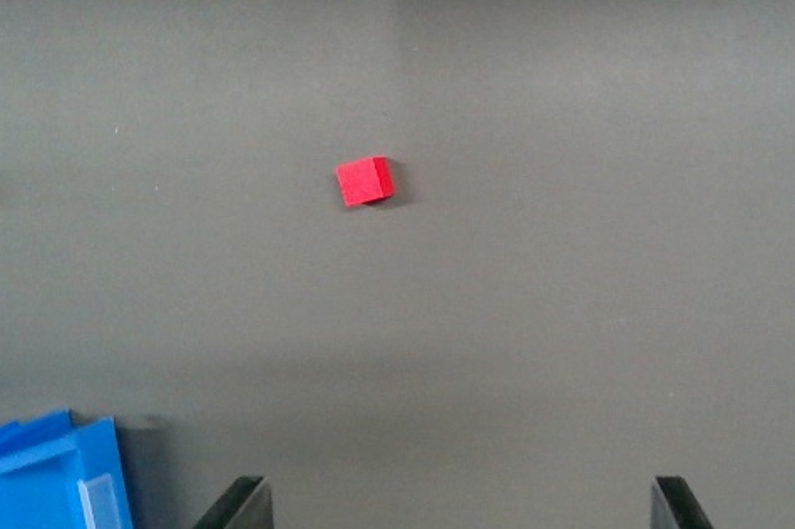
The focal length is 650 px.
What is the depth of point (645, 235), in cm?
59.2
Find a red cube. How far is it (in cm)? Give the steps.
Pixel: (365, 183)
Edge pixels: (340, 187), (390, 174)
Size in pixels = √((390 - 340)² + (187 - 174)²) = 52 px
True size ≈ 4.8 cm
Depth = focal length × true size / size in pixels = 650 × 4.8 / 52 = 60.0 cm
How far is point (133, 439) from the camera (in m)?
0.65
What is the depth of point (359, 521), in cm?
65.1
